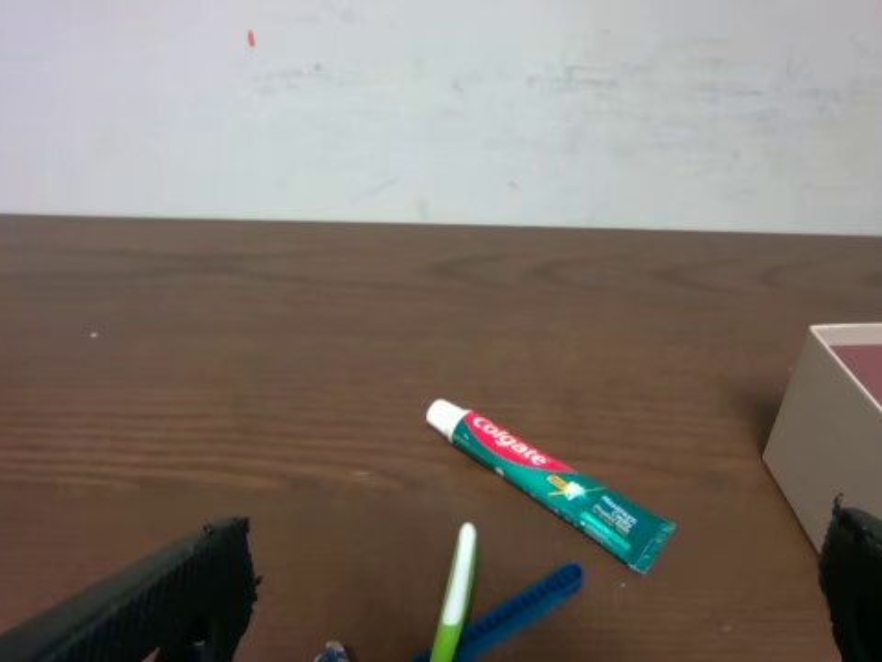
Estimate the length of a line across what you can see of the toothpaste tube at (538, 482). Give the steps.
True size ≈ 14.4 cm
Opposite edges: (426, 419), (660, 550)
Size in pixels = √((660 - 426)² + (550 - 419)²) = 268 px
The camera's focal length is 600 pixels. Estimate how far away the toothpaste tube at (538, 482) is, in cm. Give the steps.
Distance from the camera = focal length × true size / size in pixels = 600 × 14.4 / 268 = 32.2 cm
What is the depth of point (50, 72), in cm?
50.9
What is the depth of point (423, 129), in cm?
55.2
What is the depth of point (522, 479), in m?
0.30
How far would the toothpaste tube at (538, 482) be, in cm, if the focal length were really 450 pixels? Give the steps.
Distance from the camera = focal length × true size / size in pixels = 450 × 14.4 / 268 = 24.2 cm
